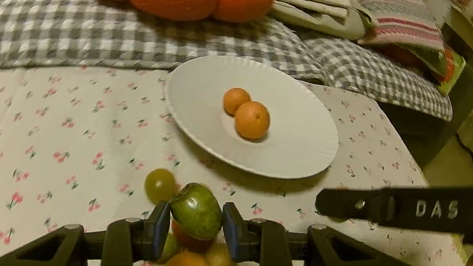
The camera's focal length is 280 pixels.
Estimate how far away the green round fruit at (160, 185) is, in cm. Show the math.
True size ≈ 2.9 cm
Edges: (145, 193), (175, 178)
Size in the image = √((175 - 145)² + (193 - 178)²) = 34 px
Depth = focal length × true size / size in the image = 280 × 2.9 / 34 = 23.9 cm
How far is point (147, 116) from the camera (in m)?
0.317
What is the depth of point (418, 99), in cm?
53.3
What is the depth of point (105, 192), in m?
0.238
